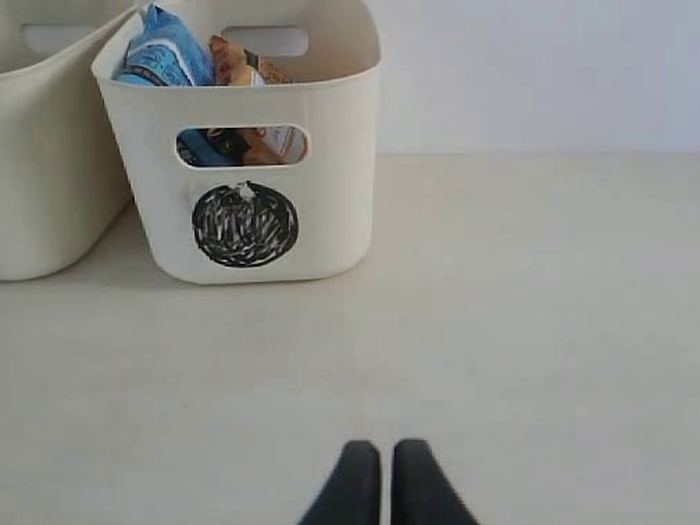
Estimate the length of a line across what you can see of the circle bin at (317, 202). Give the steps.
True span ~ 15.8 cm
Edge pixels: (118, 142), (375, 142)
Apparent span = 375 - 118 = 257 px
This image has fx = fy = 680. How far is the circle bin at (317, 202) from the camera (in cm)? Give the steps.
Distance = focal length * true span / apparent span = 680 * 15.8 / 257 = 41.8 cm
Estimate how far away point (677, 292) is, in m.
0.477
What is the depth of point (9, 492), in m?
0.334
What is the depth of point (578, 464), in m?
0.350
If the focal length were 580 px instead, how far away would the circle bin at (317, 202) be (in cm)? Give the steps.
Distance = focal length * true span / apparent span = 580 * 15.8 / 257 = 35.7 cm
